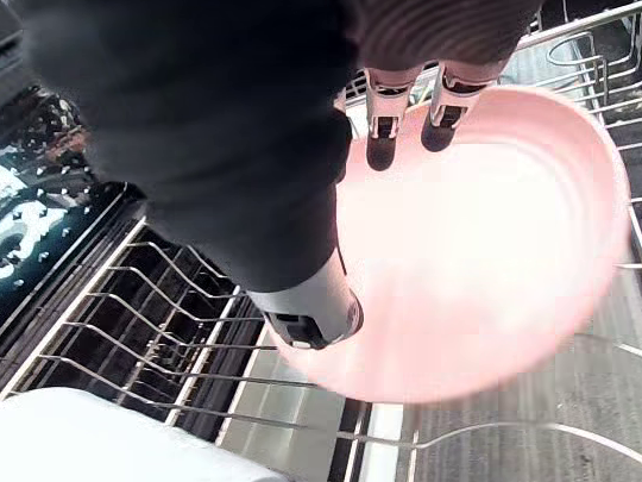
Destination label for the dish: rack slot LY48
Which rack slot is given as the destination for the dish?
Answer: The destination for the dish is rack slot LY48.
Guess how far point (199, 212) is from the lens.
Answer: 0.067 meters
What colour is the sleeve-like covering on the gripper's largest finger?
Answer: Black.
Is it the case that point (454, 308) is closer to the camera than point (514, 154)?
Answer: Yes
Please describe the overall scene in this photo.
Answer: A robotic hand with dark coverings and metallic fingertips is at a round pink dish. Beneath the dish is a metal wire rack that resembles a dishwasher rack. A smooth white object is partly visible at the lower left.
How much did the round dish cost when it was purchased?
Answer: The photo cannot show its price.
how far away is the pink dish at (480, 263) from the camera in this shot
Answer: 0.169 meters
